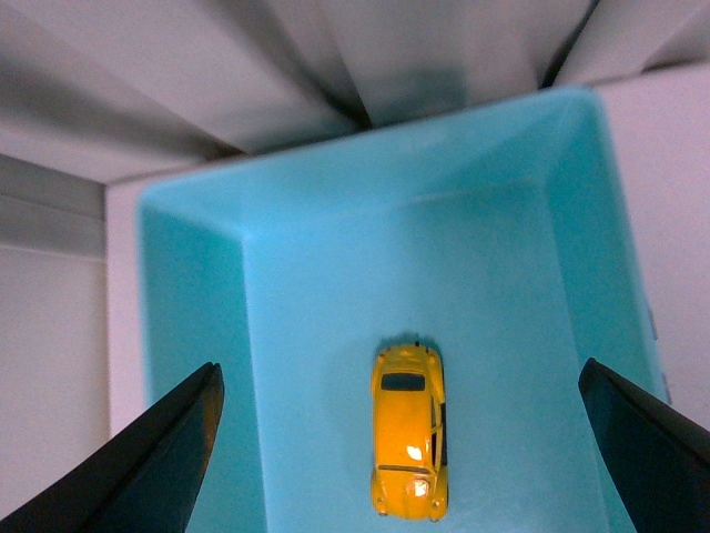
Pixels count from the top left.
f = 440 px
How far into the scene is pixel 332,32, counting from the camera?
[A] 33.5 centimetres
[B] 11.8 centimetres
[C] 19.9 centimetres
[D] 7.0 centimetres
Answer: C
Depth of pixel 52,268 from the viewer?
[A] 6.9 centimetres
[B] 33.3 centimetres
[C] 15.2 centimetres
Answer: B
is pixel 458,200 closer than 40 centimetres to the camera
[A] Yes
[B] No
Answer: A
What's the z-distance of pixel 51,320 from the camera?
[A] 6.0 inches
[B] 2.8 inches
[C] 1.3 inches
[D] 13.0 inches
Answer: D
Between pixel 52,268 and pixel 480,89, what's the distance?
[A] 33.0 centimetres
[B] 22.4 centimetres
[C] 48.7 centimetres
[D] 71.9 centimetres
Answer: A
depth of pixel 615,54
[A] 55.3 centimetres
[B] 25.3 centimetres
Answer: B
